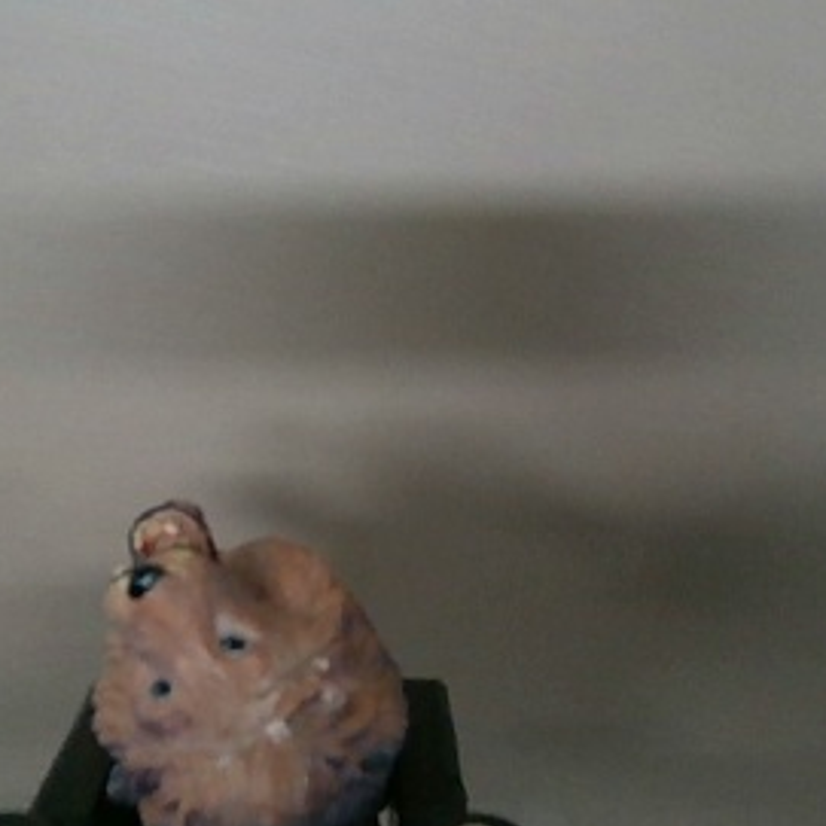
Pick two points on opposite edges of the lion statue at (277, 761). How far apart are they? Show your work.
Actual size ≈ 3.1 cm
Edges: (114, 761), (397, 761)
Size in pixels = 397 - 114 = 283 px
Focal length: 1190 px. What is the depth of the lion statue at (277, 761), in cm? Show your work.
Distance from the camera = focal length × actual size / size in pixels = 1190 × 3.1 / 283 = 13.0 cm
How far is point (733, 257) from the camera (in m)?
0.215
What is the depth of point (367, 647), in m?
0.137
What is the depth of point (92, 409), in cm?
22.5
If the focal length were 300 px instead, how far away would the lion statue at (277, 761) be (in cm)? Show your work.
Distance from the camera = focal length × actual size / size in pixels = 300 × 3.1 / 283 = 3.3 cm
